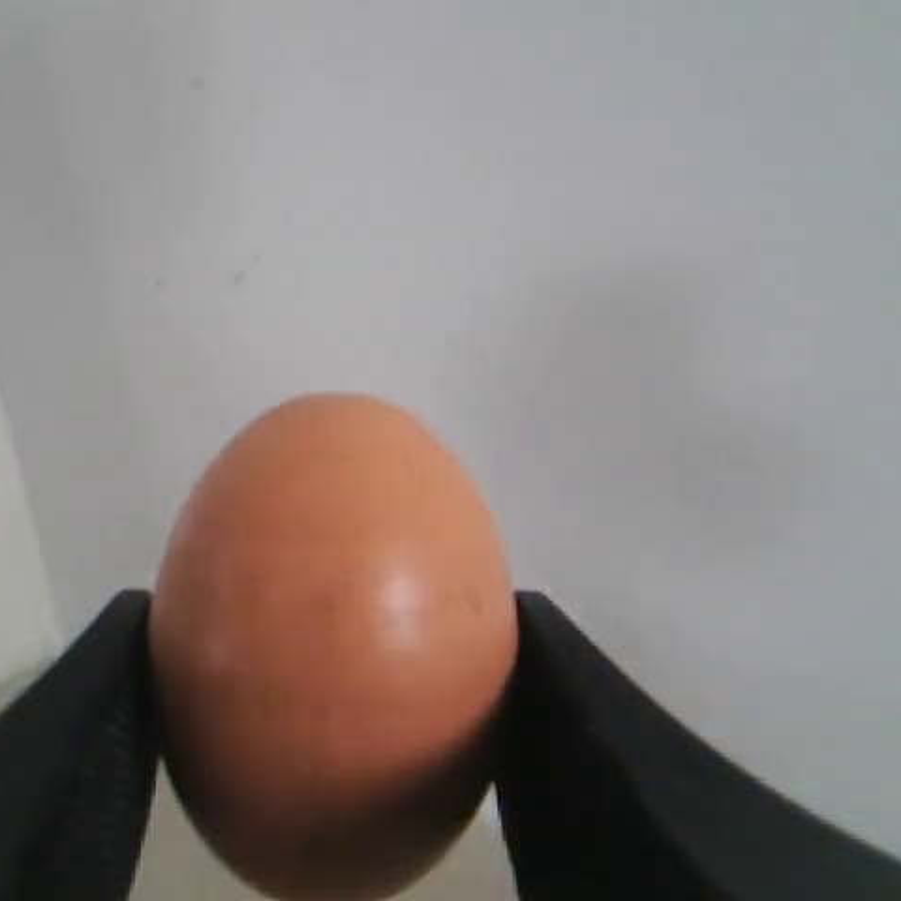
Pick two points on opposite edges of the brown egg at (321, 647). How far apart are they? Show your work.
Real size ≈ 4.0 cm
Edges: (151, 647), (515, 647)
Apparent size = 515 − 151 = 364 px
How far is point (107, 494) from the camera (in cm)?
85.7
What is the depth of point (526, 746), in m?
0.105
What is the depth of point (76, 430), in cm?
85.8
